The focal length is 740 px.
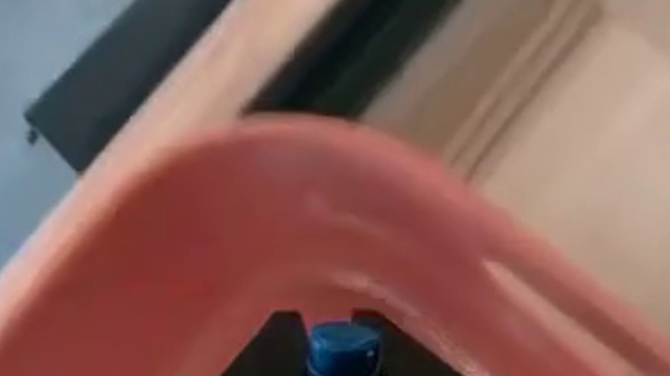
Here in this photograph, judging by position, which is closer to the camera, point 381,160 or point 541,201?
point 381,160

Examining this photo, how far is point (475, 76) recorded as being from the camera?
19.0 cm

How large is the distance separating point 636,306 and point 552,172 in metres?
0.037

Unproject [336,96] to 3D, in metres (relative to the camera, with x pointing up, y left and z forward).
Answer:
(0.023, 0.000, 0.191)

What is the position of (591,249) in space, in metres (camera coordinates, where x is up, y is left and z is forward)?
(-0.015, -0.061, 0.183)

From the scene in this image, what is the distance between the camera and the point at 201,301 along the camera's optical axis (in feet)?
0.576

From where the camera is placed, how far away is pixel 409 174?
0.150 meters

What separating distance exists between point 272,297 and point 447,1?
3.42 inches

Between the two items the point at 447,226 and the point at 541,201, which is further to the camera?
the point at 541,201

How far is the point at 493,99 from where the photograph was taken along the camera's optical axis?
0.620 feet

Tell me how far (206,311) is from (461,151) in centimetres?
7.4

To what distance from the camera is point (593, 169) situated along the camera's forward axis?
0.608 feet

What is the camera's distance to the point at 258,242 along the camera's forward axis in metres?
0.171

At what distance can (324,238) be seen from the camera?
172 millimetres

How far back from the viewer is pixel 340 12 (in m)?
0.188

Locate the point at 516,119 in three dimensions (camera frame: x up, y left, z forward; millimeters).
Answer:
(17, -44, 188)

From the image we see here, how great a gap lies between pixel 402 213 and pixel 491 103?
4.7cm

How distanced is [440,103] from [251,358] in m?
0.117

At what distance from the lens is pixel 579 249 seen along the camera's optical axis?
7.20 inches

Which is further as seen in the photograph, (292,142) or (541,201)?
(541,201)
